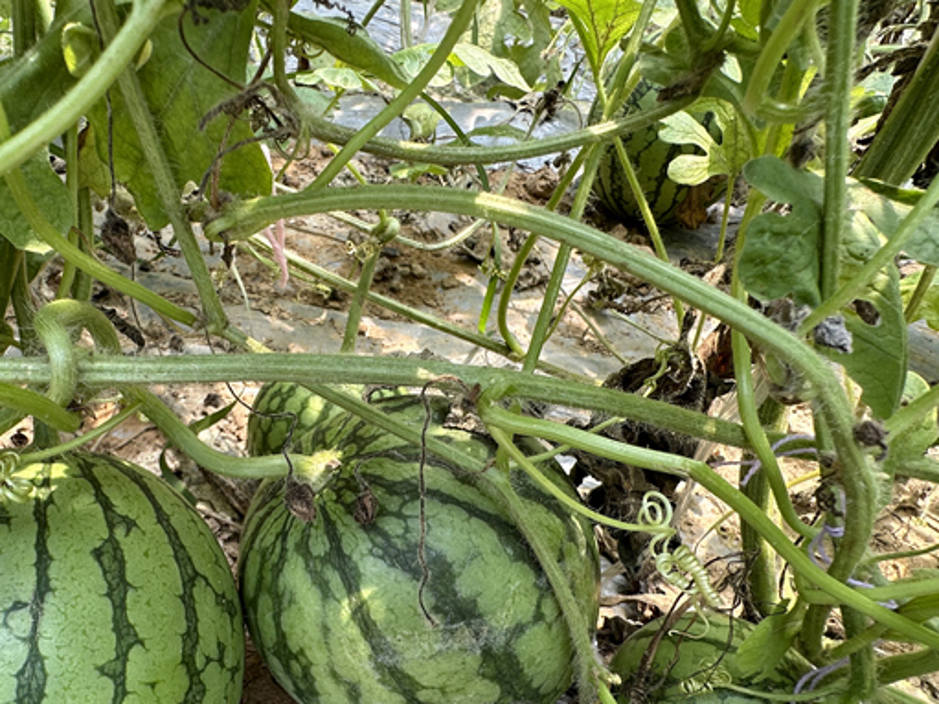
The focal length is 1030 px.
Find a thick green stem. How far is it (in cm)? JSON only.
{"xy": [631, 261], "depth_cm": 43.7}
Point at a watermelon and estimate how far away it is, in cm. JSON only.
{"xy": [15, 690], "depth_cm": 51.2}
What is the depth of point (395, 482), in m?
0.606
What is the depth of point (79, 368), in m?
0.460
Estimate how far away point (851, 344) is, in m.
0.462
